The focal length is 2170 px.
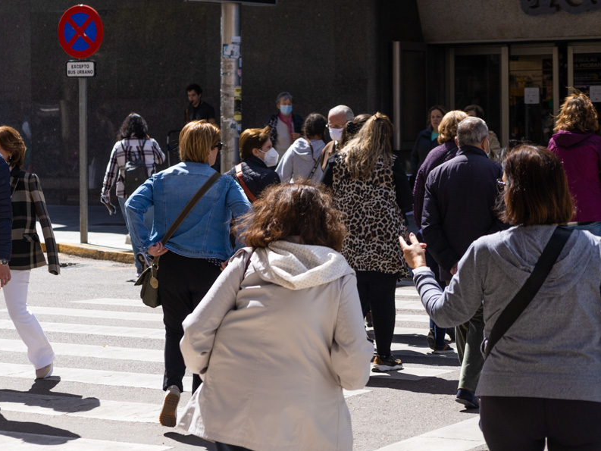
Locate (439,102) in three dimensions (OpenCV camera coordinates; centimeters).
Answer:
(254, -223, 3956)

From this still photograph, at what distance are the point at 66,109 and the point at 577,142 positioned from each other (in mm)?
25206

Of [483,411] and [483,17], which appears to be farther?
[483,17]

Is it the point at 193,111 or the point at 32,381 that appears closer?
the point at 32,381

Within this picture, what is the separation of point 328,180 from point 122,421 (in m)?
3.02

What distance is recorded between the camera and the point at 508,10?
121ft

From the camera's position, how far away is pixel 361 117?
51.3 ft

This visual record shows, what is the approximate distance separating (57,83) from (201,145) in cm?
2895

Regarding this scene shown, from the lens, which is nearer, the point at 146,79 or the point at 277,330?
the point at 277,330

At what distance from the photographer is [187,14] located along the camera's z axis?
38138mm

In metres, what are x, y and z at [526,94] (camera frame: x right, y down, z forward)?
(4.05, -2.35, 39.04)

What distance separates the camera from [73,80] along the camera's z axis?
4005 centimetres

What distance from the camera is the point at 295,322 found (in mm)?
7145

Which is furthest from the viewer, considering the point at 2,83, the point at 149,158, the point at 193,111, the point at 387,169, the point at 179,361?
the point at 2,83

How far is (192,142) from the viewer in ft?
39.2

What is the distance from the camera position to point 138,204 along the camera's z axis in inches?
472

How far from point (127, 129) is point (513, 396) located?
17978mm

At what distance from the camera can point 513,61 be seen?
38915 mm

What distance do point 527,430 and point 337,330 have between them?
0.72 meters

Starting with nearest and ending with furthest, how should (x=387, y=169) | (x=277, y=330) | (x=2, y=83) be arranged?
(x=277, y=330)
(x=387, y=169)
(x=2, y=83)

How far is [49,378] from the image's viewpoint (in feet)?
48.9

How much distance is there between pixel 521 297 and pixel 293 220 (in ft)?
2.73

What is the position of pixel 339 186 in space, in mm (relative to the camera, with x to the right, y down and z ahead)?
(268, -268, 14792)
